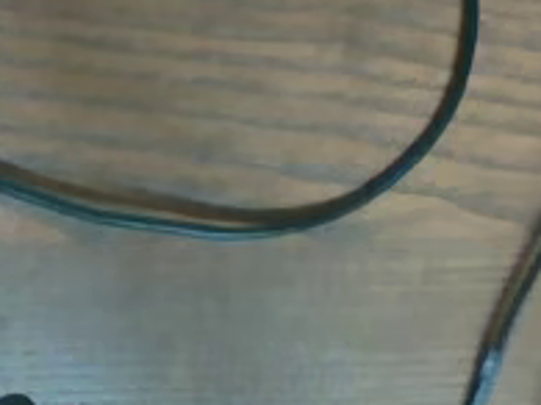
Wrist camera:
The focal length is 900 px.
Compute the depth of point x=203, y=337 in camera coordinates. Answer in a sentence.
The distance between the lens and point x=203, y=337 is 31.0 centimetres.
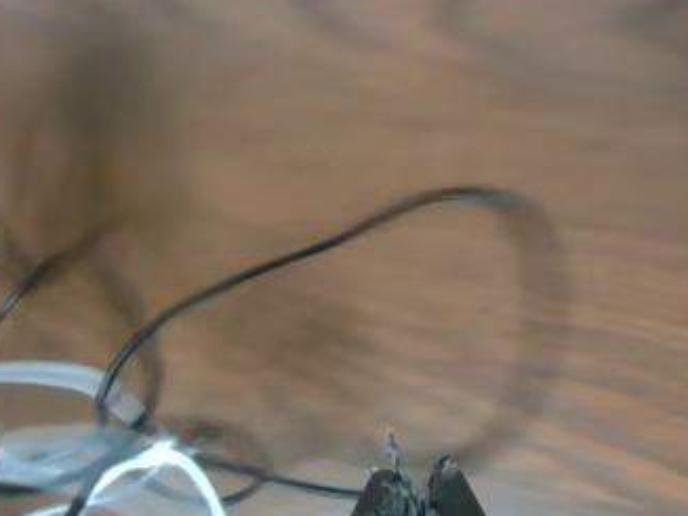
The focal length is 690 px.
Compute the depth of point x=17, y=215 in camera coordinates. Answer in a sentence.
The distance between the lens and point x=17, y=215 is 48.3 centimetres.
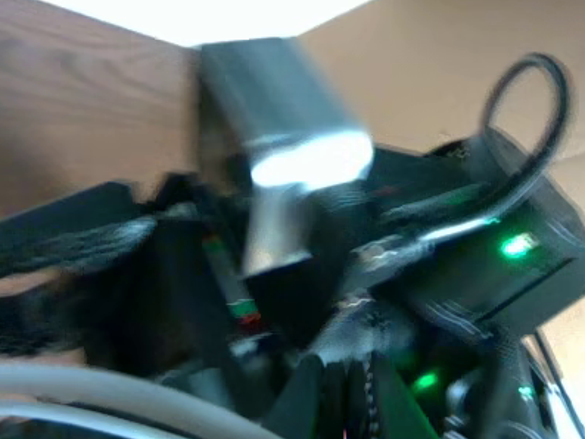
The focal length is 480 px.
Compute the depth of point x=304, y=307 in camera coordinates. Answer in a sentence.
The distance between the lens and point x=304, y=307 is 15.3 centimetres.
